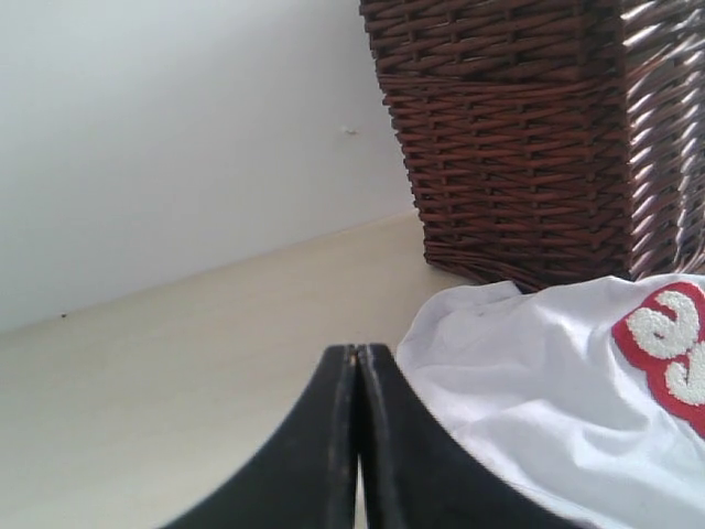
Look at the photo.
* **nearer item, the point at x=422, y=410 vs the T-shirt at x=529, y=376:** The point at x=422, y=410
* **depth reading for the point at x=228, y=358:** 52 cm
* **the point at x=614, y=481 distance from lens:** 29 cm
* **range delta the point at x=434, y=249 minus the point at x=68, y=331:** -10 cm
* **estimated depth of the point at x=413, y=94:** 45 cm
